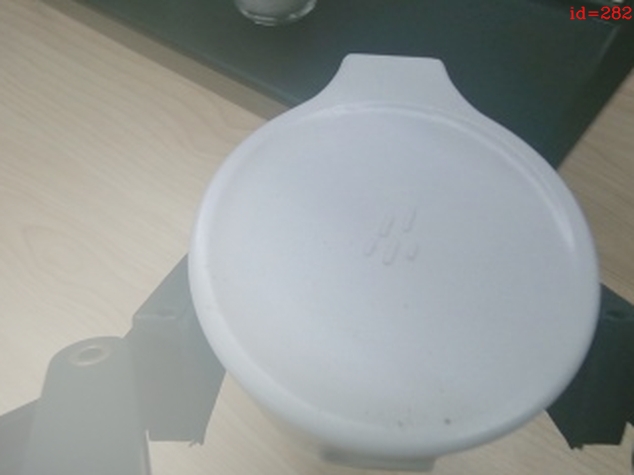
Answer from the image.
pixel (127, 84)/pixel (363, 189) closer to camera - pixel (363, 189)
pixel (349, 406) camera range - 6 cm
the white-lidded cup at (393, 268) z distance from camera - 7 cm
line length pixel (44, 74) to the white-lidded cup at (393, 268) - 35 cm
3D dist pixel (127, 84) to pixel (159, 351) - 30 cm
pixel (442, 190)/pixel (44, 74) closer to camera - pixel (442, 190)
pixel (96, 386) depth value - 6 cm
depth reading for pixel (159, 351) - 7 cm
